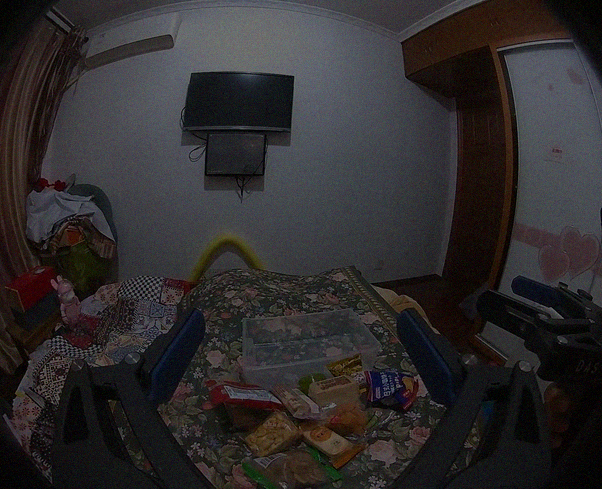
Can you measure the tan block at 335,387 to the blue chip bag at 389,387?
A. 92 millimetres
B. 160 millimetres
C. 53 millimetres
A
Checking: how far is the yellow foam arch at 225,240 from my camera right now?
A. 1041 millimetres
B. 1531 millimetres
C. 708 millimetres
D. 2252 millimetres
B
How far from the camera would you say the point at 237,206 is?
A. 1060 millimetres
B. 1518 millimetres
B
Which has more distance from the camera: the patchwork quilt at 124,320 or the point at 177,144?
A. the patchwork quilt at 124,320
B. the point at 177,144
B
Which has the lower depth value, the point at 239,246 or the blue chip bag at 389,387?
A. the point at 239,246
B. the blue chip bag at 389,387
B
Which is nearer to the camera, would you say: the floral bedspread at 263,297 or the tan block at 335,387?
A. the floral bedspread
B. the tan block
B
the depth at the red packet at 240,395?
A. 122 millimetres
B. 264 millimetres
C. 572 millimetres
B
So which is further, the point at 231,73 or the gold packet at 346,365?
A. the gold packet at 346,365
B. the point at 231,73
B
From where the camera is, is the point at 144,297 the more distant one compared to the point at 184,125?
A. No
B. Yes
A
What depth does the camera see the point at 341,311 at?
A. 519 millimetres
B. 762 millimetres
A
